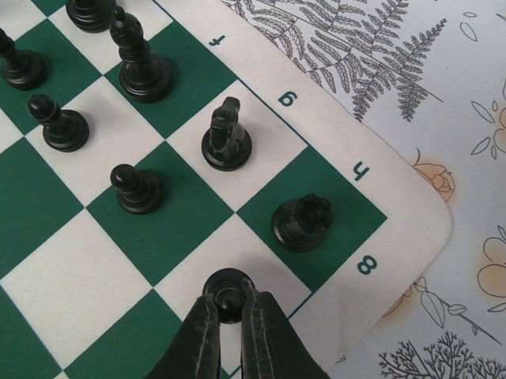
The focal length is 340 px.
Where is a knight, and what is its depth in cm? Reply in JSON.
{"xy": [226, 138], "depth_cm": 9.6}
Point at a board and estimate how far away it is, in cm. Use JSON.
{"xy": [20, 198], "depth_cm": 11.9}
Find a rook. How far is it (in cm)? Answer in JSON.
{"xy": [300, 223], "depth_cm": 9.1}
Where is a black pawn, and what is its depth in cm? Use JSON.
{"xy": [228, 287], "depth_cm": 10.3}
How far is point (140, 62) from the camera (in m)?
0.112
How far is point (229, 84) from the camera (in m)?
0.130
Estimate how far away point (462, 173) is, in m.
0.123
